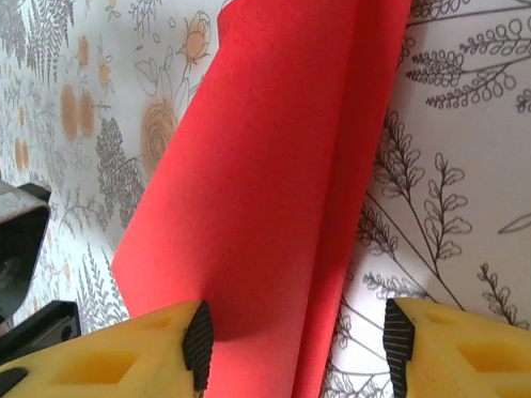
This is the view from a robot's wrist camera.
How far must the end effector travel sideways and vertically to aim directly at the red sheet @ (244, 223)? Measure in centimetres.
Left by 1.3 centimeters / up by 1.8 centimeters.
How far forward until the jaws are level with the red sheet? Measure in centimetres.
1.2 centimeters.
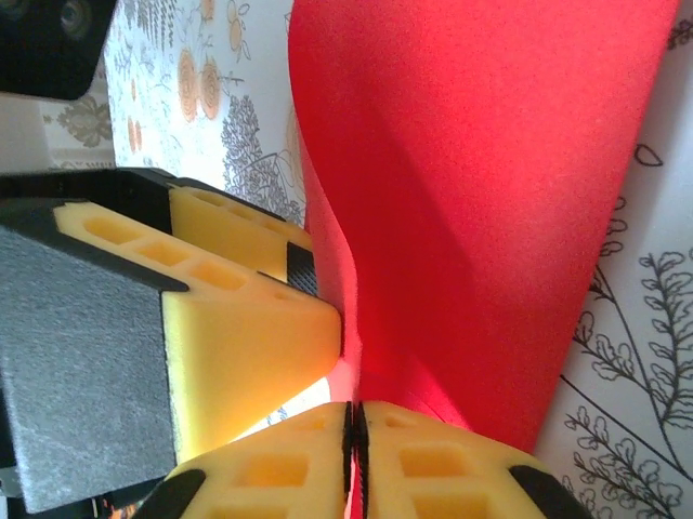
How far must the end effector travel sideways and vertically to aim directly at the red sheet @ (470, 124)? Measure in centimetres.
Right by 2.2 centimeters / up by 6.1 centimeters.
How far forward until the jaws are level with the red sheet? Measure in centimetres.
1.4 centimeters.
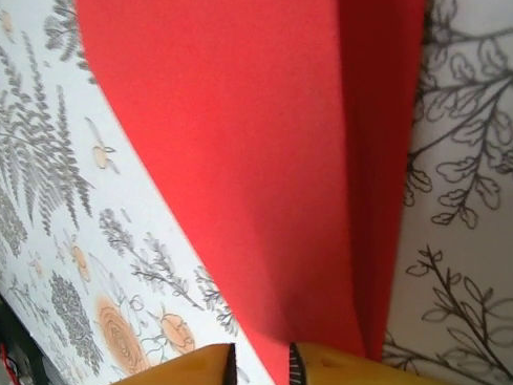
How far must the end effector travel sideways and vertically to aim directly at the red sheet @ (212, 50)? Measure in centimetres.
Left by 1.1 centimeters / up by 6.5 centimeters.
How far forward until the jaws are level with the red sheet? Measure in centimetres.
2.0 centimeters.
